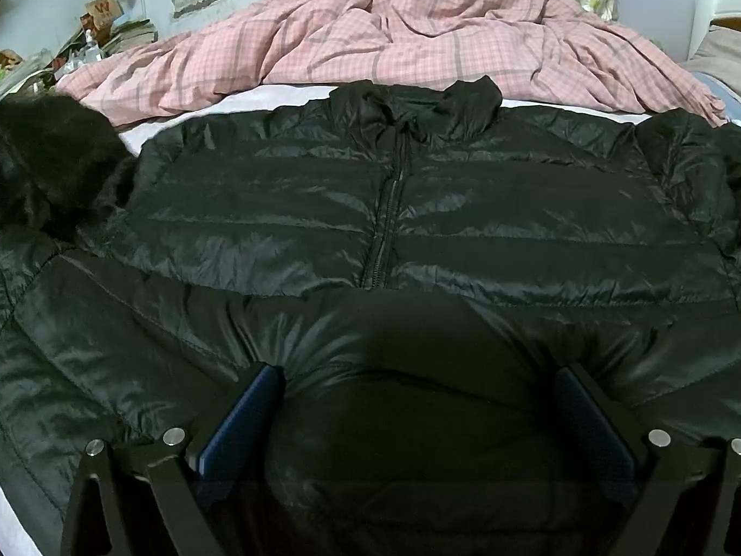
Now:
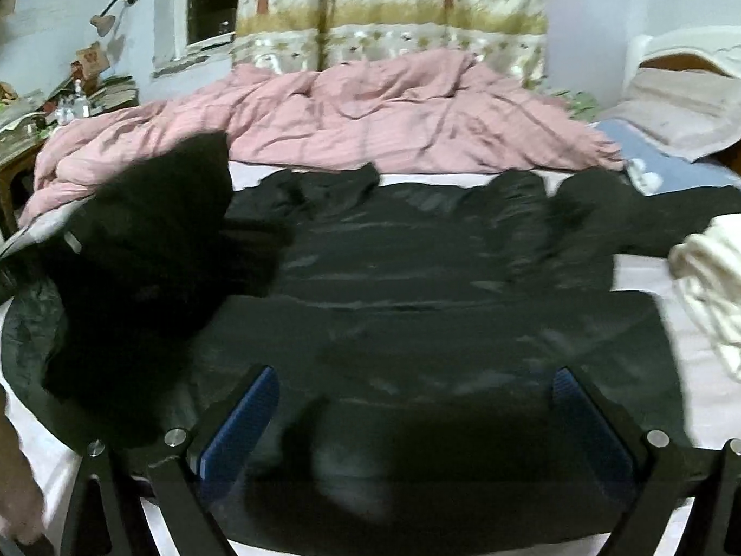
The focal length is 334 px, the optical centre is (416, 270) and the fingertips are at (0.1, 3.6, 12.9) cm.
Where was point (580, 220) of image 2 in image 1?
out of view
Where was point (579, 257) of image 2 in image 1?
out of view
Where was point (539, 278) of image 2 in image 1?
out of view
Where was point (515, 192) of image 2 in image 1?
[690, 139]
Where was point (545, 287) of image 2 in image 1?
out of view
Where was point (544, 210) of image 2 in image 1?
[721, 167]
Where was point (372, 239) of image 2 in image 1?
[528, 177]
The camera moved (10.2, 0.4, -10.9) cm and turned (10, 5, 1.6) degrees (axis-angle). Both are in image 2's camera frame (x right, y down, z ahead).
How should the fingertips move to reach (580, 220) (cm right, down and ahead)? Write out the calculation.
In image 1: out of view, so can't triangulate
Depth by eye ≈ 29.9 cm
Right of the camera ≈ 16.2 cm
Down from the camera ≈ -4.9 cm
Offset = (right, down, depth) − fingertips = (16.2, -4.9, 29.9) − (0.1, 3.6, 12.9) = (16.1, -8.5, 17.0) cm
Between the fingers? no
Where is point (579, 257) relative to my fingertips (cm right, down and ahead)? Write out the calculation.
In image 1: out of view, so can't triangulate
Depth by eye ≈ 25.5 cm
Right of the camera ≈ 13.6 cm
Down from the camera ≈ -1.1 cm
Offset = (right, down, depth) − fingertips = (13.6, -1.1, 25.5) − (0.1, 3.6, 12.9) = (13.5, -4.7, 12.6) cm
Between the fingers? no
